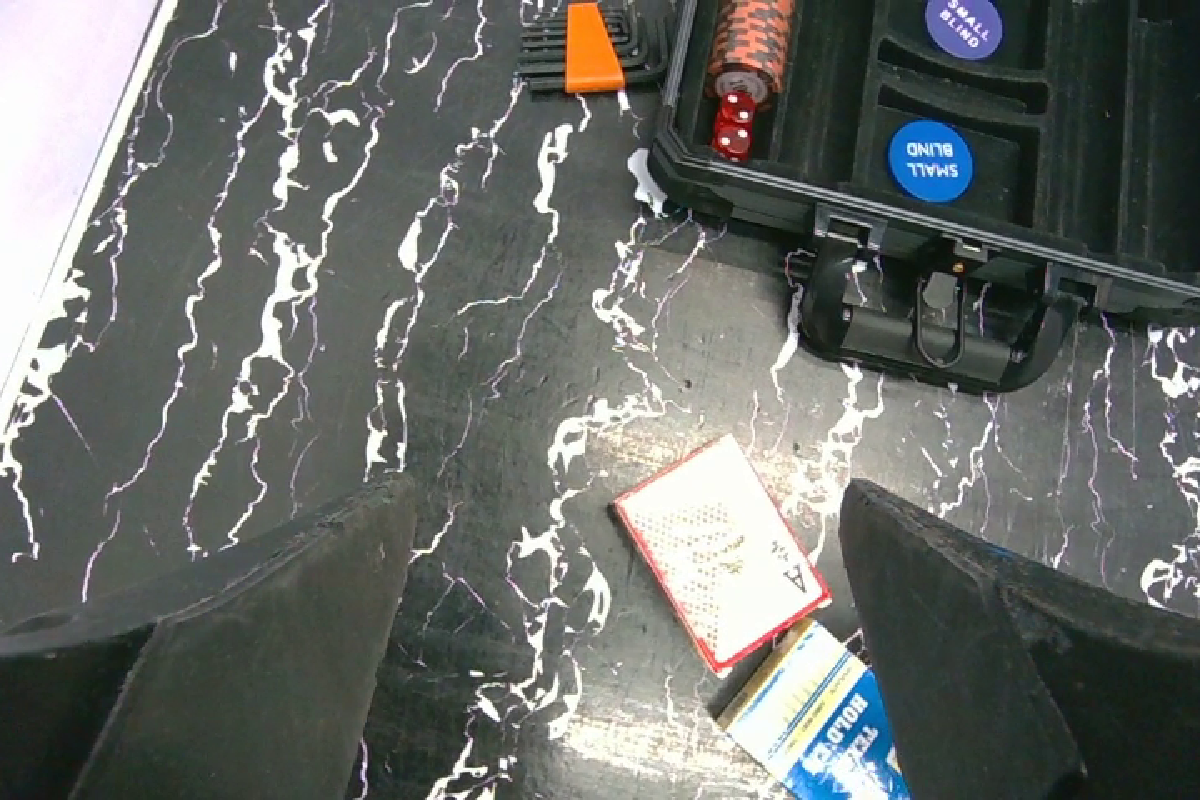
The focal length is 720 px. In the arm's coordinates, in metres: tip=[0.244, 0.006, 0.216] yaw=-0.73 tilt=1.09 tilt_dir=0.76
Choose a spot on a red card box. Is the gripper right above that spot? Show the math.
Red card box: pixel (722, 572)
Spot straight below the gripper: (569, 528)
Gap right in the picture ≈ 0.069 m
Gap up in the picture ≈ -0.020 m
Picture right, in the arm's axes = (cos(yaw), sin(yaw)) = (cos(-0.73), sin(-0.73)) = (0.745, -0.667)
Picture up, in the arm's axes = (-sin(yaw), cos(yaw)) = (0.667, 0.745)
Move = gap right · picture right + gap up · picture up = 0.069 · (0.745, -0.667) + (-0.020) · (0.667, 0.745) = (0.038, -0.061) m
Target = tip + move = (0.244, 0.006) + (0.038, -0.061) = (0.282, -0.055) m
Distance to move = √(0.038² + (-0.061)²) = 0.072 m
Lined up (within 0.02 m)? 0.072 ≥ 0.02, so no
